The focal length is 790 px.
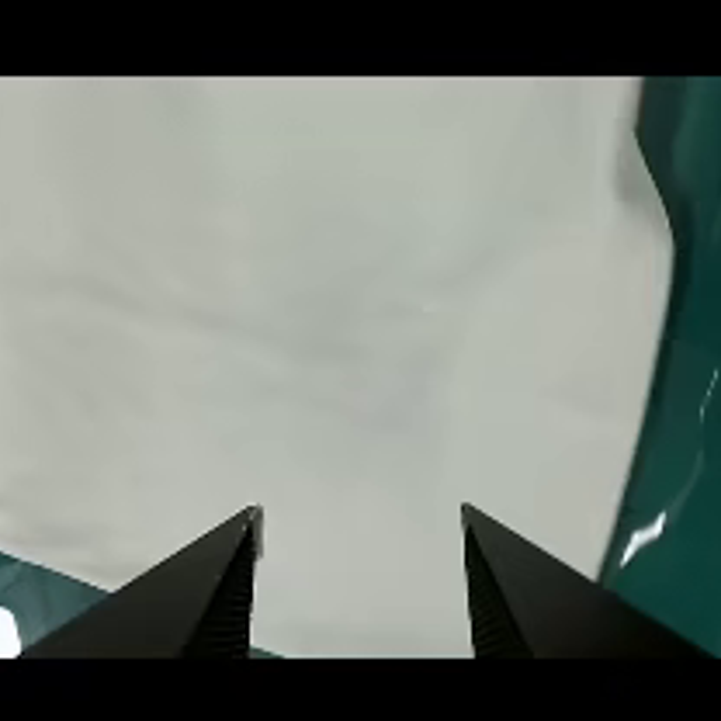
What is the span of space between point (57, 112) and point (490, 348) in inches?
7.75

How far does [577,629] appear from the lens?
4.52 inches

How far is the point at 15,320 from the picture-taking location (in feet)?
1.171

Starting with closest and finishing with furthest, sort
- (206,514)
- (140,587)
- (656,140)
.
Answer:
(140,587) → (656,140) → (206,514)

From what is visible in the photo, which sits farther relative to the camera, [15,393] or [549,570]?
[15,393]

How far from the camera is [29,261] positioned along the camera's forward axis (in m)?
0.344

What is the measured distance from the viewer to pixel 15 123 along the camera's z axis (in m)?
0.327

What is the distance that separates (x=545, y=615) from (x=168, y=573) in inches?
2.39

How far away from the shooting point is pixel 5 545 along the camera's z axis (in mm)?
405

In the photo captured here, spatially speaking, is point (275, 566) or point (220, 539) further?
point (275, 566)

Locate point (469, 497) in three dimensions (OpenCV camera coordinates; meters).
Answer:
(0.042, 0.053, 0.306)

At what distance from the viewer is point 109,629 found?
0.106 meters

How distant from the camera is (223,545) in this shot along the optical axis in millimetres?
140

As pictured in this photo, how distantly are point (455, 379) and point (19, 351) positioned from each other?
205 mm

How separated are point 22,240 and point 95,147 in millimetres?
56

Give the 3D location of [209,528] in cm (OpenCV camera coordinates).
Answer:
(-6.8, 7.6, 35.4)

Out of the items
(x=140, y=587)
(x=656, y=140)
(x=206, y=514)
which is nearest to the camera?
(x=140, y=587)

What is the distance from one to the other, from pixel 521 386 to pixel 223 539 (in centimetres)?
16.9

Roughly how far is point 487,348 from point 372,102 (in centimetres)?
9.5

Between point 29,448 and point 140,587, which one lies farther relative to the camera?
point 29,448

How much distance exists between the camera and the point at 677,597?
29.3 cm

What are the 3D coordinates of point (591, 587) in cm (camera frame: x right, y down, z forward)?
(3.8, 3.7, 13.0)

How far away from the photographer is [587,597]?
0.125m
